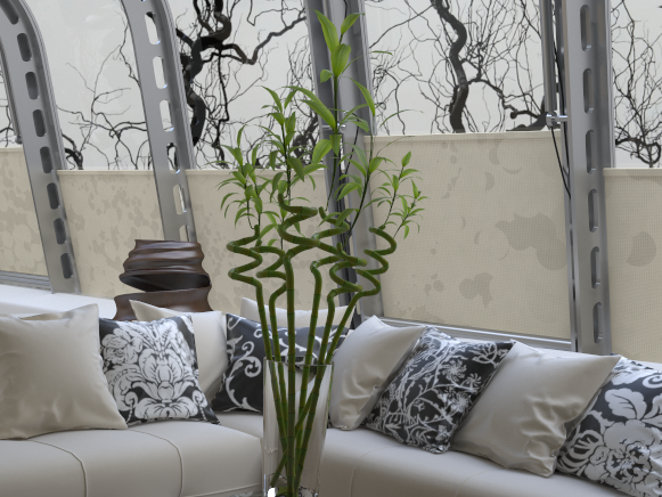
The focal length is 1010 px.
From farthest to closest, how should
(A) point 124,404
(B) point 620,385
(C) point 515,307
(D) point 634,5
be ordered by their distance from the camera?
(C) point 515,307 → (D) point 634,5 → (A) point 124,404 → (B) point 620,385

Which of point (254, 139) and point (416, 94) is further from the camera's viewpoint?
point (254, 139)

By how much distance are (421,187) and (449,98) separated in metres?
0.53

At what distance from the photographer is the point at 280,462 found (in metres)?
2.78

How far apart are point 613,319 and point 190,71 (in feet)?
10.8

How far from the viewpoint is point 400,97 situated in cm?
594

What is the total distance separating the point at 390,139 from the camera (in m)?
5.95

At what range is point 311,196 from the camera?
21.2ft

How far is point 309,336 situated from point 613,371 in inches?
58.0

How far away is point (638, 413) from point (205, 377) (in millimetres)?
1889

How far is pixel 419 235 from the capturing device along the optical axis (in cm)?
600

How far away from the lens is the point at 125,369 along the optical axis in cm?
411

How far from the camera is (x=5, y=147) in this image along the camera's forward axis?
849 cm

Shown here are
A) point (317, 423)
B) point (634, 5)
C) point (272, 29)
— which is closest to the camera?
point (317, 423)

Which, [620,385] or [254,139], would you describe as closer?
[620,385]

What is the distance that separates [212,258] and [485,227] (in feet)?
7.44

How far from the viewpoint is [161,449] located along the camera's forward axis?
3759 mm

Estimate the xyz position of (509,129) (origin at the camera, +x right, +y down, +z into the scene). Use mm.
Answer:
(947, -630, 5549)

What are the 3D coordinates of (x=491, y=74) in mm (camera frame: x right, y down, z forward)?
(845, -917, 5537)

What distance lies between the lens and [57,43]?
7.80 m

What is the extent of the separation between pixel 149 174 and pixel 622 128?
11.6ft

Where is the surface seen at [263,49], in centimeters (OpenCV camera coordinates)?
(-43, -126, 650)

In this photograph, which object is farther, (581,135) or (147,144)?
(147,144)
